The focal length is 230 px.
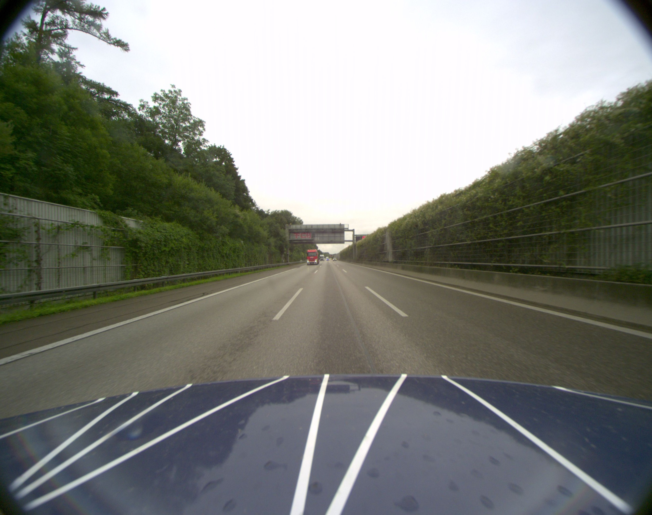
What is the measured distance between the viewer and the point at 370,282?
48.8 ft

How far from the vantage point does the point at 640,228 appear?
5.14 meters

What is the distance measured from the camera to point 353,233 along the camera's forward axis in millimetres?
58237

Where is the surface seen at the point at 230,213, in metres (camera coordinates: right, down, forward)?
(-11.00, -5.26, 26.02)

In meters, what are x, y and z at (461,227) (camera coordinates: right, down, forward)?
(6.89, -1.65, 11.74)

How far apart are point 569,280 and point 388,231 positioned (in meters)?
17.9

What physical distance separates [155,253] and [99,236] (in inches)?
116

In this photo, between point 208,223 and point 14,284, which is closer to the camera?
point 14,284

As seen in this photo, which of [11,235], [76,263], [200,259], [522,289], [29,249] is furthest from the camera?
[200,259]

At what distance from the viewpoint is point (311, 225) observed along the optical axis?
5941 centimetres

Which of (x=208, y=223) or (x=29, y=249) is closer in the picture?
(x=29, y=249)

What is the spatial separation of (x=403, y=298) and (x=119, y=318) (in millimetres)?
9560

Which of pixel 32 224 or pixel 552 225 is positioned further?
pixel 32 224

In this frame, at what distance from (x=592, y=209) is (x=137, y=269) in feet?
66.1

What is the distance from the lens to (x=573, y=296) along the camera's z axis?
568 cm

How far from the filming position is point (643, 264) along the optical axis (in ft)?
16.7

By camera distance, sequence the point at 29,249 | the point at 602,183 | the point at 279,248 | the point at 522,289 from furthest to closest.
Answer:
the point at 279,248, the point at 29,249, the point at 522,289, the point at 602,183

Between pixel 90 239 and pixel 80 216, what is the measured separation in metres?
1.15

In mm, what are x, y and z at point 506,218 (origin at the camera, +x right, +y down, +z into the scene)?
(6634, -1549, 8451)

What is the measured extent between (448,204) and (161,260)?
18.7 m

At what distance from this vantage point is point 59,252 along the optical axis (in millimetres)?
10084

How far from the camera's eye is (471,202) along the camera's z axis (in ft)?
34.1

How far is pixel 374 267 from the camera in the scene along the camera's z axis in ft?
96.4
